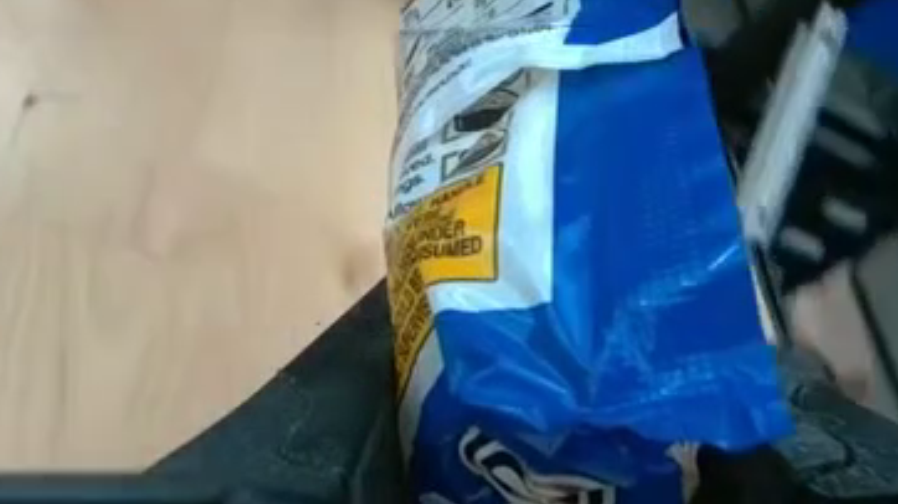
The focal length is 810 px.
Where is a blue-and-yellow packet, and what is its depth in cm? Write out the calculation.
Pixel: (576, 229)
Edge pixels: (386, 234), (733, 188)
Size in pixels = √((733 - 386)² + (234 - 188)²) = 350 px
Actual size ≈ 3.4 cm
Depth = focal length × actual size / size in pixels = 810 × 3.4 / 350 = 7.9 cm
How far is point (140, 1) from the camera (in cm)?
33.5
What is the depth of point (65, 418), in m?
0.227
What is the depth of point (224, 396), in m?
0.256
